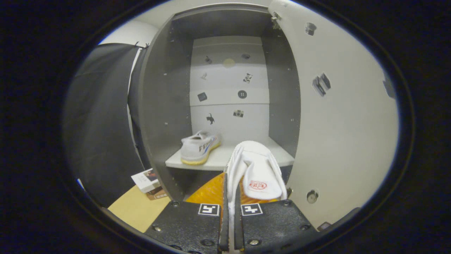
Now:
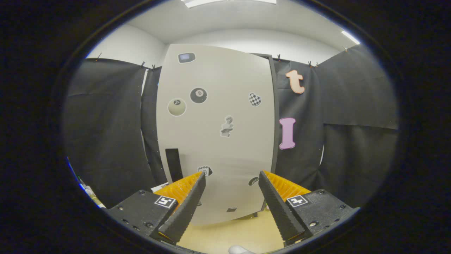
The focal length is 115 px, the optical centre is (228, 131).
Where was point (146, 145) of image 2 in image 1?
[133, 126]
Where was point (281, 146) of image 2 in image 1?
hidden
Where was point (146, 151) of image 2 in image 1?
[134, 133]
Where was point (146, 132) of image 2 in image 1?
[134, 111]
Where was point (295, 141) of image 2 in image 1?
hidden
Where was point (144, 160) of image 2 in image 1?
[131, 144]
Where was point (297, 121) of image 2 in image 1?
hidden
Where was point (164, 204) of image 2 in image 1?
on the gripper
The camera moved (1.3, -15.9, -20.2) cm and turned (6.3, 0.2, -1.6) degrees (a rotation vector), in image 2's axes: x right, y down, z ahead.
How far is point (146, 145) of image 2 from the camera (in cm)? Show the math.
Same point in image 1: (133, 126)
Lens distortion: too large to triangulate
Depth by eye ≈ 96.7 cm
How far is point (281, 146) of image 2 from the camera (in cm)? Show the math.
Same point in image 1: hidden, so can't triangulate
Depth by eye ≈ 93.1 cm
